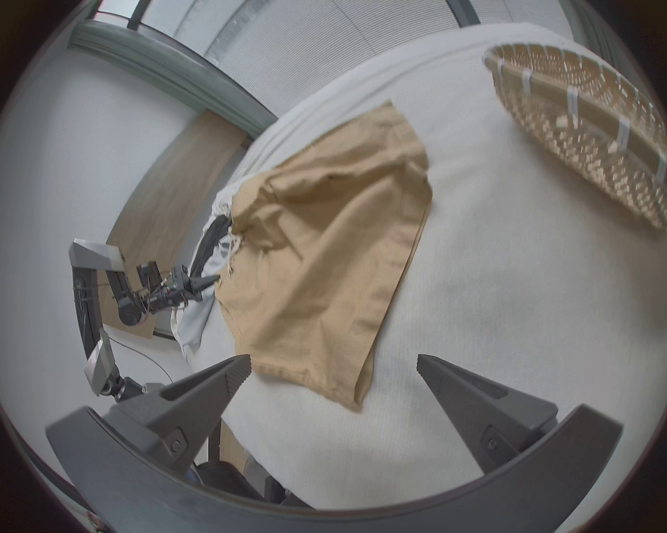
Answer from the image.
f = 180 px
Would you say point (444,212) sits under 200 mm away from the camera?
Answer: yep
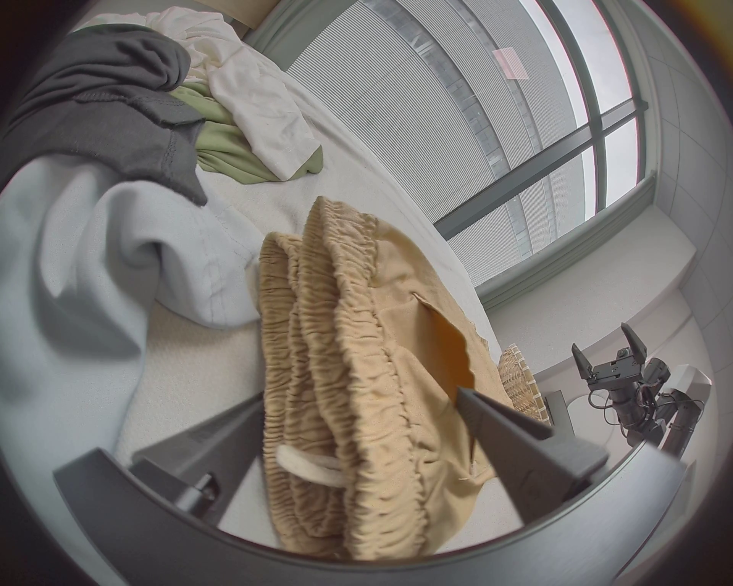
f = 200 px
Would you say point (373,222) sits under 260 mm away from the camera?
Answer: yep
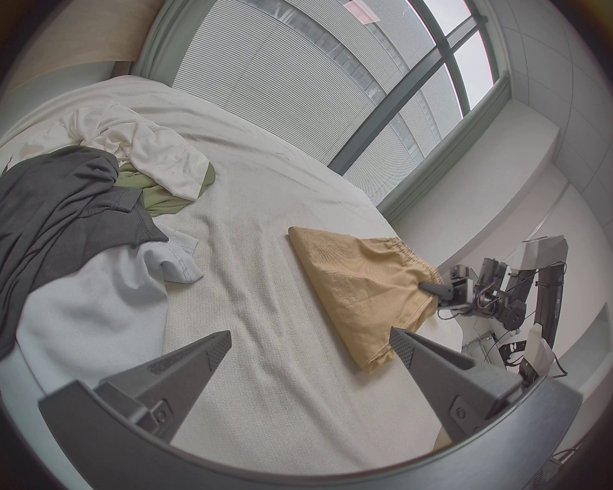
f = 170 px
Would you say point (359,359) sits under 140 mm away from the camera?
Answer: nope
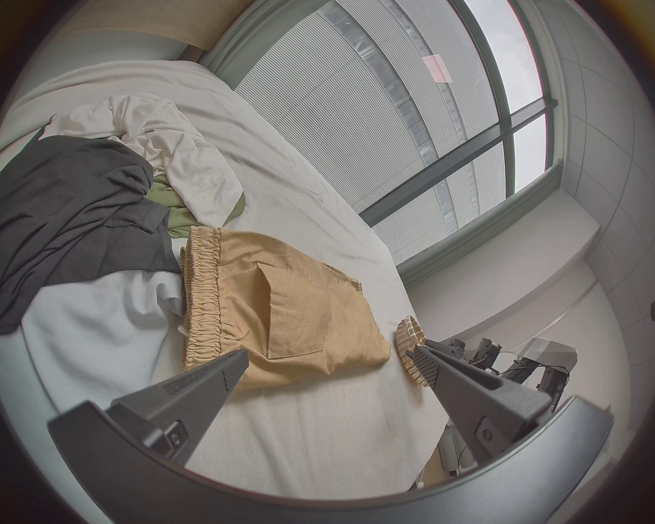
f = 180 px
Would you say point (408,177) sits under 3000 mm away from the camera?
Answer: yep
